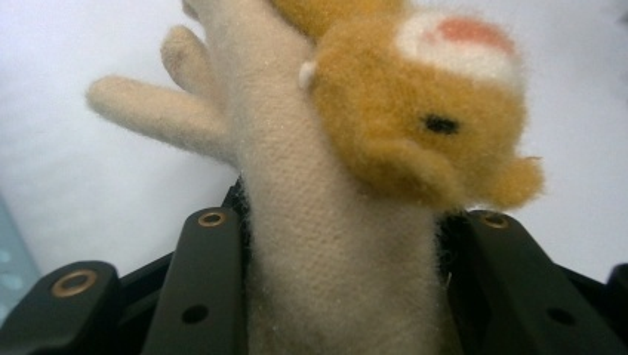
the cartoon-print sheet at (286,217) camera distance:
Not in the image.
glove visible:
Yep.
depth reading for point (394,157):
61 millimeters.
